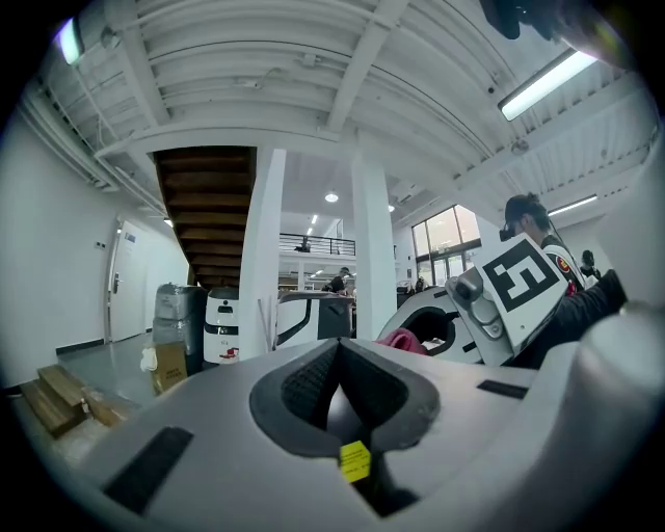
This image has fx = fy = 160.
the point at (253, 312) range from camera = 1023 mm
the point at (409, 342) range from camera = 125 mm
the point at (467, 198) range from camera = 1973 mm
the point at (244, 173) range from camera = 1511 mm
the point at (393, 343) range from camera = 133 mm
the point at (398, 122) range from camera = 1173 mm
